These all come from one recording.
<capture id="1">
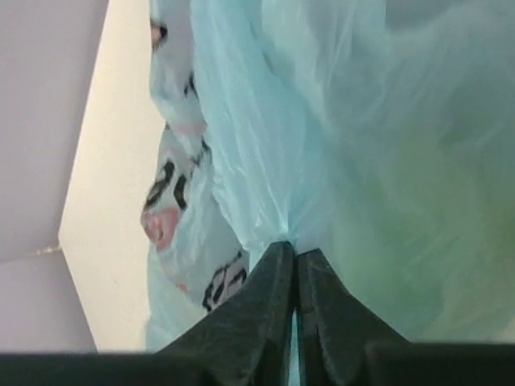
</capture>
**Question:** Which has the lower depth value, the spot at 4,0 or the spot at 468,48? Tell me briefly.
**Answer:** Pretty sure it's the spot at 468,48.

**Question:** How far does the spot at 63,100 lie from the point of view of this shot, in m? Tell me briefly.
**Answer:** I'd estimate 0.749 meters.

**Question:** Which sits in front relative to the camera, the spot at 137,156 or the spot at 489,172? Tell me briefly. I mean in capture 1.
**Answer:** The spot at 489,172 is the nearer one.

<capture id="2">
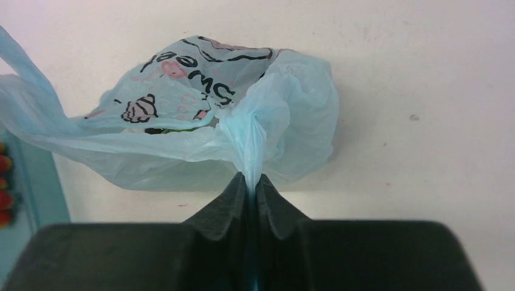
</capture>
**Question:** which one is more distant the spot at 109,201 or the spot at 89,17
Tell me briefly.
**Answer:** The spot at 89,17 is further.

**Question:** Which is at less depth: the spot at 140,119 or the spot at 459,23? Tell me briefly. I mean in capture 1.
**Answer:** That would be the spot at 459,23.

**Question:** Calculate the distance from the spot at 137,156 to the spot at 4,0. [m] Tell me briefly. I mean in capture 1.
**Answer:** That's roughly 0.206 meters.

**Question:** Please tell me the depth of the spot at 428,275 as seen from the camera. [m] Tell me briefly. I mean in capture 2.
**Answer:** I'd estimate 0.028 meters.

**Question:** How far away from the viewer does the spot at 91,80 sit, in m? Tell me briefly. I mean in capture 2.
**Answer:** The camera is 0.499 meters from the spot at 91,80.

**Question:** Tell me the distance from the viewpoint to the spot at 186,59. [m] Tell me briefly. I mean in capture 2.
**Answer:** Roughly 0.300 meters from the viewpoint.

